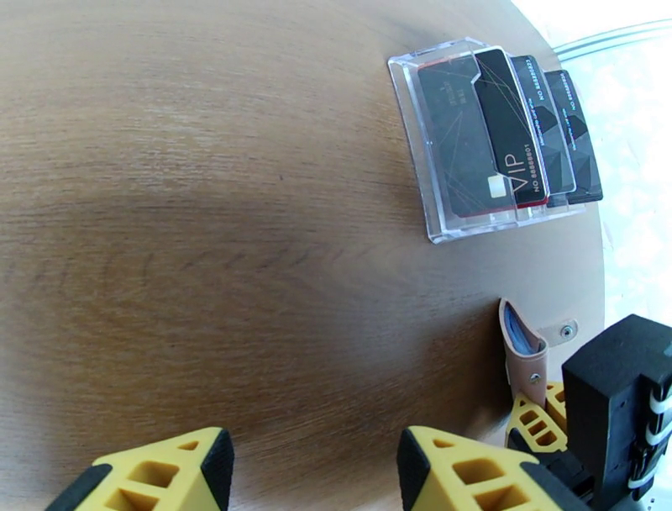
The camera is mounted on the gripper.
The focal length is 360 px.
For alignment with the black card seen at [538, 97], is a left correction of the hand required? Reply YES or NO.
NO

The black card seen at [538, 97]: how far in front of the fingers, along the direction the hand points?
Approximately 11.9 centimeters

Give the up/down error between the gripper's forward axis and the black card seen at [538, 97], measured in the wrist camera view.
9.8 centimeters up

